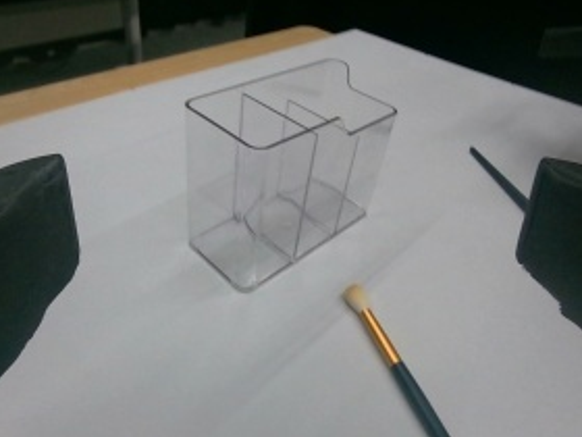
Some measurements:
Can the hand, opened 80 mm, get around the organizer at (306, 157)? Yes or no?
No
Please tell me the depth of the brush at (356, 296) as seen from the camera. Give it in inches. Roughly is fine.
It's roughly 11 in from the lens.
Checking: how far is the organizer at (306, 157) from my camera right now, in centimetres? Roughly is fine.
The organizer at (306, 157) sits about 24 cm away.
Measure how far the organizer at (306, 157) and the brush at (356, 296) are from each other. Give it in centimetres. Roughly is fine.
9 cm or so.
